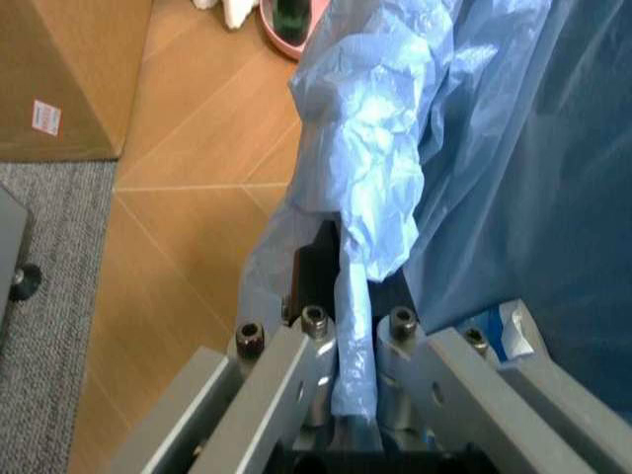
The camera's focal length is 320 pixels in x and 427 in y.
- What depth would a depth sensor at the camera report for the point at (312, 385)?
- 3.5 in
- I'd like to know how much farther the point at (95, 111) is than the point at (247, 412) from where the camera is.
- 15.0 in
- What is the direct line distance between the point at (247, 412) and the point at (473, 421)?
- 1.9 in
- closer one? the point at (579, 132) / the point at (235, 106)
- the point at (579, 132)
- Report the depth value at the point at (365, 185).
- 4.2 in
- How far is the point at (473, 421) from me, looking through this camera?
- 2.6 in
